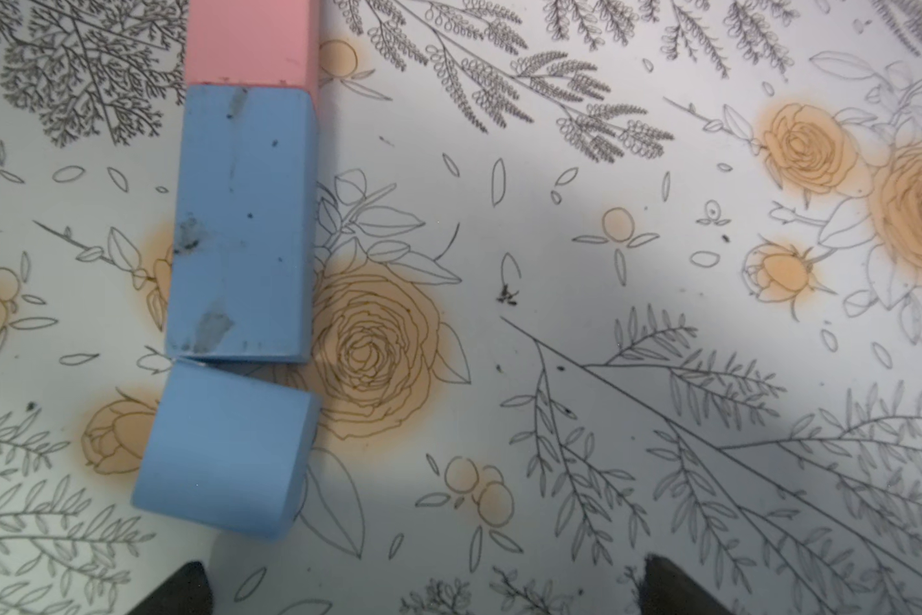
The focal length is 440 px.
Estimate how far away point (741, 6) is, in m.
0.14
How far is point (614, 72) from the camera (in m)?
0.13
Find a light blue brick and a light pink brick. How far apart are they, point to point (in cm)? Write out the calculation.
Light blue brick: at (241, 220), depth ≈ 10.2 cm
Light pink brick: at (251, 12), depth ≈ 11.1 cm
Difference in the image plane ≈ 5.2 cm
Depth difference = 11.1 − 10.2 = 0.9 cm
Distance = √(difference in the image plane² + depth difference²) = √(5.2² + 0.9²) = 5.3 cm
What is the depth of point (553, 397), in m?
0.12
